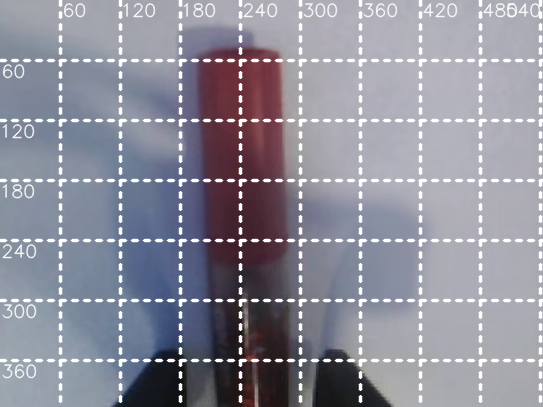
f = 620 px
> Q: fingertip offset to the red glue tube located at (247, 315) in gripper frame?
Left 0.1 centimeters, up 2.3 centimeters, back 1.0 centimeters.
